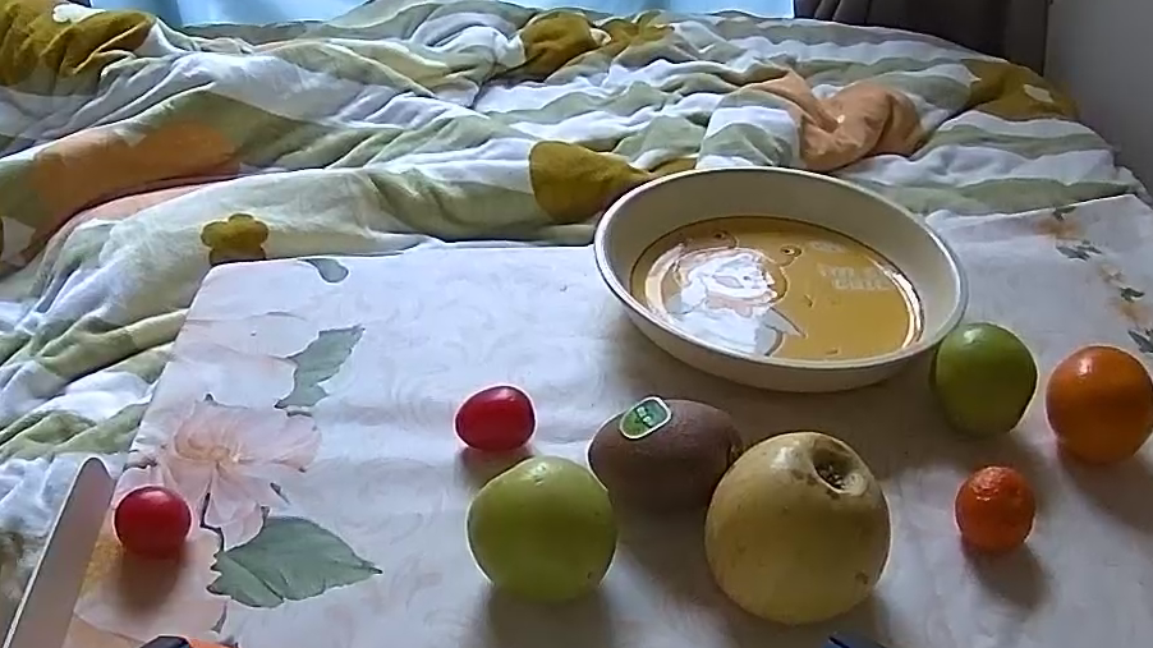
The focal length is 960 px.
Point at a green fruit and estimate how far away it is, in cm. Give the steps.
Pixel: (538, 524)
Edge pixels: (467, 530), (615, 530)
Size in the image = 615 - 467 = 148 px
True size ≈ 5.4 cm
Distance = focal length * true size / size in the image = 960 * 5.4 / 148 = 35.0 cm
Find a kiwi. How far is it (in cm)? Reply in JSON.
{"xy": [658, 454], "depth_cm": 36.7}
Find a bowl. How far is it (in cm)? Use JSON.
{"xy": [666, 206], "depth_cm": 53.9}
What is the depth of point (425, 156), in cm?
97.5
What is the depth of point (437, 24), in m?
1.273
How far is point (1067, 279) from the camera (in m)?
0.515
